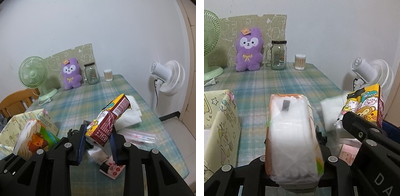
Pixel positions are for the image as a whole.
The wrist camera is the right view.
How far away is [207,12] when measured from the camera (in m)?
0.302

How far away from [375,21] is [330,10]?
1.314ft

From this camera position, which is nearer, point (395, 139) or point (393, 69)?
point (395, 139)

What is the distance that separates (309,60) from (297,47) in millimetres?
114

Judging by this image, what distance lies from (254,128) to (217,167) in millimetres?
160

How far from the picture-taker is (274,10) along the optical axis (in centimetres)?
53.6

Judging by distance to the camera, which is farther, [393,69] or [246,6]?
[393,69]

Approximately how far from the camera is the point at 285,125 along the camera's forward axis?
0.223ft

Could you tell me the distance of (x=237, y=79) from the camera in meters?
0.476

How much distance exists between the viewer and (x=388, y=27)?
2.423ft

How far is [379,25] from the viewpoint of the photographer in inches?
28.36

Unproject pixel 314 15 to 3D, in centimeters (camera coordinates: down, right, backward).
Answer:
(-46.7, 7.3, -60.4)

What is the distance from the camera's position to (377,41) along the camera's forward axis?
0.789m

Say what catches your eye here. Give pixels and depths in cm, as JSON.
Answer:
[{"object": "tissue pack", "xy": [292, 139], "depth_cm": 6.4}]

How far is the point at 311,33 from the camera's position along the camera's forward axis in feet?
2.159

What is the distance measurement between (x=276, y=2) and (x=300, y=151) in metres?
0.712

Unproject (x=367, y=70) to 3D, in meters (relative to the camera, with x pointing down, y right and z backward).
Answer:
(-0.163, 0.385, -0.655)

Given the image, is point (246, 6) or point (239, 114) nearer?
point (239, 114)
